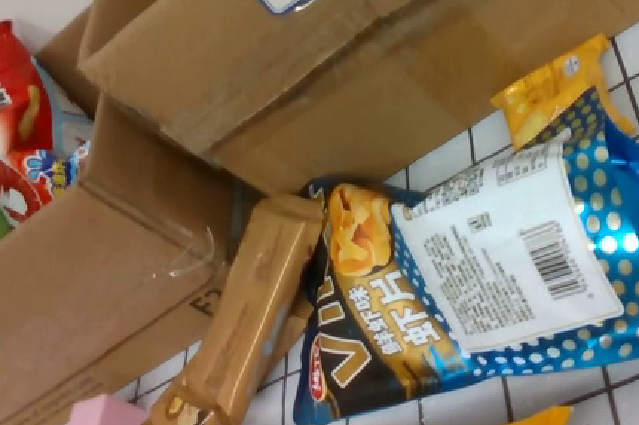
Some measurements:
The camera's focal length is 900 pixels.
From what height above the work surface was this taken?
32.9 cm
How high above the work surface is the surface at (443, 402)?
0.0 cm
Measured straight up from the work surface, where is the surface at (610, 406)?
0.0 cm
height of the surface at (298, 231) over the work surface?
4.7 cm
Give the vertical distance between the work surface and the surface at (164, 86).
14.9 cm
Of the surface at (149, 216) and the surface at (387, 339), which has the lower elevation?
the surface at (387, 339)
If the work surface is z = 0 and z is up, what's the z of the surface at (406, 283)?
3.9 cm
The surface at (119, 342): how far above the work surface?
3.7 cm
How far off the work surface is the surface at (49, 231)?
13.8 cm
